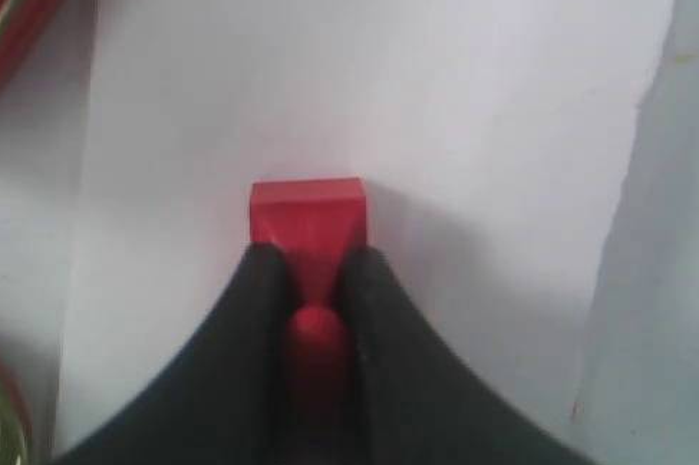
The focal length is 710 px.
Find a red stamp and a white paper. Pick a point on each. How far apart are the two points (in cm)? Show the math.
Red stamp: at (307, 220), depth: about 11.9 cm
White paper: at (424, 45), depth: about 12.7 cm
Gap in the image plane: about 3.7 cm
Depth gap = 12.7 - 11.9 = 0.8 cm
Straight-line distance = sqrt(gap in the image plane^2 + depth gap^2) = sqrt(3.7^2 + 0.8^2) = 3.8 cm
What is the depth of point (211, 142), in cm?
13.0
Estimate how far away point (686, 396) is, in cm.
14.2
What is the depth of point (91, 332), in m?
0.14
